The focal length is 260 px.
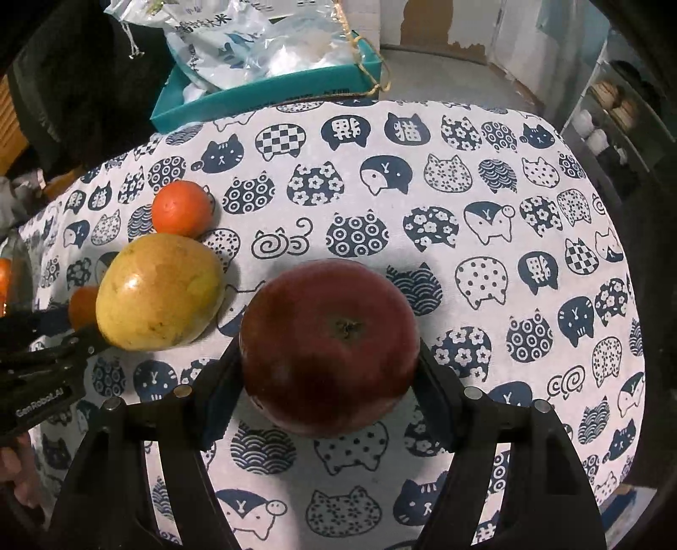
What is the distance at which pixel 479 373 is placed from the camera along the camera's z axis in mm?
131

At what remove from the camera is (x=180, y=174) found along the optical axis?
189 millimetres

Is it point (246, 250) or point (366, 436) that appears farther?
point (246, 250)

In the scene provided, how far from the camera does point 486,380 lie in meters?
0.128

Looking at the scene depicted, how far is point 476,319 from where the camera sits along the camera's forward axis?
0.144 meters

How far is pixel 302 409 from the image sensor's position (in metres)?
0.071

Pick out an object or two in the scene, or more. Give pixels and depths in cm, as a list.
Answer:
- dark red apple [326,339]: 7.1 cm

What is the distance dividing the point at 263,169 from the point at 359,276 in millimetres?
143

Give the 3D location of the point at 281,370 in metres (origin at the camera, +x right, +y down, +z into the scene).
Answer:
(-0.013, 0.028, 0.072)

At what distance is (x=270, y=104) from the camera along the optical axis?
1.002 ft

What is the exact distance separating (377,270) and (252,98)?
0.991 ft

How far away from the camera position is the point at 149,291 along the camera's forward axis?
4.23 inches

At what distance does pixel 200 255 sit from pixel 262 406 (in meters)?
0.089

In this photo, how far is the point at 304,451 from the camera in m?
0.123

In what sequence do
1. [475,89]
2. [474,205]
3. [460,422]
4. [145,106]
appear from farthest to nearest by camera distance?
[475,89] > [145,106] > [474,205] > [460,422]

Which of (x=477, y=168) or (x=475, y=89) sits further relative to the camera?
(x=475, y=89)

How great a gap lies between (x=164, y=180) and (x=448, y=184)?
0.237m

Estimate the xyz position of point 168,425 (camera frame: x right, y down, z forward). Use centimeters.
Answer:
(-4.4, 4.3, 5.4)
